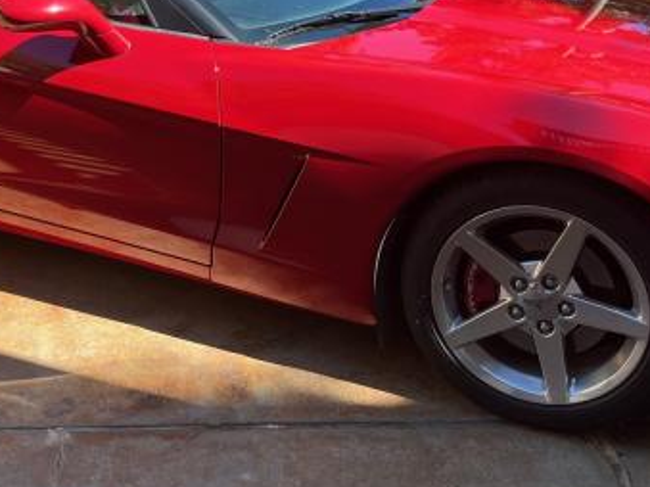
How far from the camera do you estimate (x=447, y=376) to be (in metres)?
3.06

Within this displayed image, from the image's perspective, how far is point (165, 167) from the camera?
122 inches

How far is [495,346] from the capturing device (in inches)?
119

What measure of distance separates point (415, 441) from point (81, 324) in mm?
1058

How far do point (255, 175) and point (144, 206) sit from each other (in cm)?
35

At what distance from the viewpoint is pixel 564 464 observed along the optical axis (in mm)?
2902

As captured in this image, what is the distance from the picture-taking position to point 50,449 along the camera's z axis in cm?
288

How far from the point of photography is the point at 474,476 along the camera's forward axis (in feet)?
9.34

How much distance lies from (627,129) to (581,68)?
0.29 metres

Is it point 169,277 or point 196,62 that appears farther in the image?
point 169,277

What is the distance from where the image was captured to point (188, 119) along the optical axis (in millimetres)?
3013

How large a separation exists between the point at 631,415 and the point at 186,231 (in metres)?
1.18

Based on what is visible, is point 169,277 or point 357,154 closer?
point 357,154

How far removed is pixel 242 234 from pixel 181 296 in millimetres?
597

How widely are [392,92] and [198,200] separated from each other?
0.59m

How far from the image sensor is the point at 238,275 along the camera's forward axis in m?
3.16

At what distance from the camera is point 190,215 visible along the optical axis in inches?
123

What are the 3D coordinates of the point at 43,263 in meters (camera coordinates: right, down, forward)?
(-0.89, 0.06, 3.78)

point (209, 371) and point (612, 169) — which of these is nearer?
point (612, 169)

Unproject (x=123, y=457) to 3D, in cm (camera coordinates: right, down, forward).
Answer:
(-48, 50, 287)

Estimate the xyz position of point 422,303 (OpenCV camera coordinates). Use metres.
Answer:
(0.24, 0.15, 2.99)
